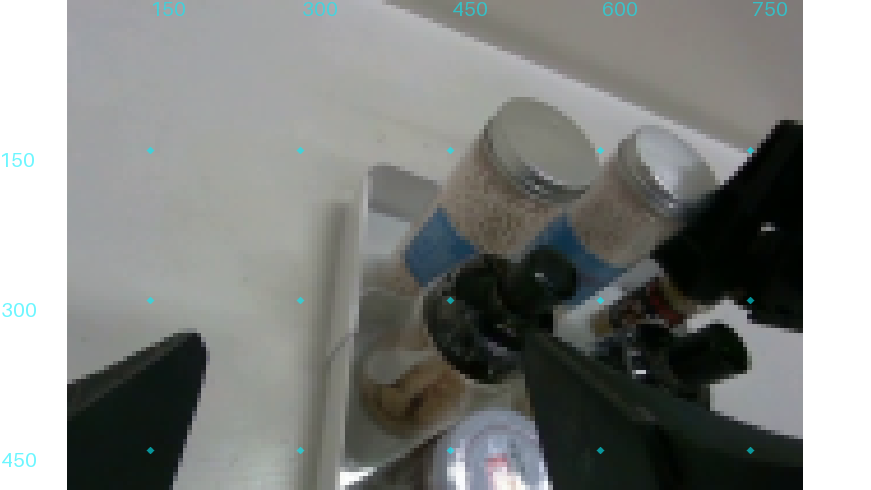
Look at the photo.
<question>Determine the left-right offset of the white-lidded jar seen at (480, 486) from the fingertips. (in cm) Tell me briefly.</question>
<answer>It comes to 4.5 centimetres to the right.</answer>
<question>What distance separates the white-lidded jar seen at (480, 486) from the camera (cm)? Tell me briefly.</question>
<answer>Looks like 21.2 centimetres.</answer>
